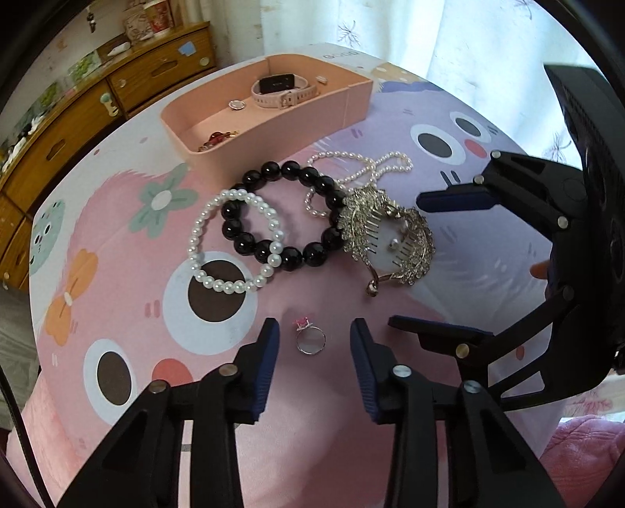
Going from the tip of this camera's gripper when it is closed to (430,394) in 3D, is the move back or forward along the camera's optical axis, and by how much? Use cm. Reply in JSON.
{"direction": "back", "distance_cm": 6.8}

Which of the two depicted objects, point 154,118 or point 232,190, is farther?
point 154,118

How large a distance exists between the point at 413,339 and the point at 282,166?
15.1 centimetres

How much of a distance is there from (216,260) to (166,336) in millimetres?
63

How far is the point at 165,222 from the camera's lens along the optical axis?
0.541 ft

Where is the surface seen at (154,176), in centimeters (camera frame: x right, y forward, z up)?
(-15.3, 18.6, 8.7)

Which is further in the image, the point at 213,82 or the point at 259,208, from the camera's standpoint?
the point at 213,82

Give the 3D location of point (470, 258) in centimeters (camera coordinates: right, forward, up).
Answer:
(12.2, 15.6, 0.5)

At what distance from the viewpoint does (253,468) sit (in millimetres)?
102

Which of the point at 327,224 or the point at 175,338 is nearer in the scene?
the point at 175,338

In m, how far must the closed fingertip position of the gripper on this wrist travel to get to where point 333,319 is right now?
0.02

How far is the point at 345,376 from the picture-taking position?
0.13 metres

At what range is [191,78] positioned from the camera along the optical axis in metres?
0.52

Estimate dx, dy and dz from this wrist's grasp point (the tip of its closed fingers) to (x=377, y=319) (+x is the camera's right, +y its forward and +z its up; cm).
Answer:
(4.0, 0.9, 0.2)

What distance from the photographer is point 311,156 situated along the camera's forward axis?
0.19 metres

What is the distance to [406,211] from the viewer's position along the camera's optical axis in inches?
6.24

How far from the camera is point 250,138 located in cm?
14.6

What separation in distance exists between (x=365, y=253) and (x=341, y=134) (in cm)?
13.3

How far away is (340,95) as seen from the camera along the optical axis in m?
0.17

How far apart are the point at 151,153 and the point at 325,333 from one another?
25.4 cm

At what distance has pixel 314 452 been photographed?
0.354ft

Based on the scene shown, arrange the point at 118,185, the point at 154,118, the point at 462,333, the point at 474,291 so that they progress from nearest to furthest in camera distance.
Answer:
the point at 462,333 → the point at 474,291 → the point at 118,185 → the point at 154,118

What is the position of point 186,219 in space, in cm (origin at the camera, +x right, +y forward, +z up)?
(-9.6, 16.6, 3.6)

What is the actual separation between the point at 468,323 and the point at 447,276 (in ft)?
0.12

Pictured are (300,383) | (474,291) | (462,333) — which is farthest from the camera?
(474,291)

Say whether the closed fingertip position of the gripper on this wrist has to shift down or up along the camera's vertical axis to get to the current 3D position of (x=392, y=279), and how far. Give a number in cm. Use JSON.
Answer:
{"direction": "up", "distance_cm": 2.6}
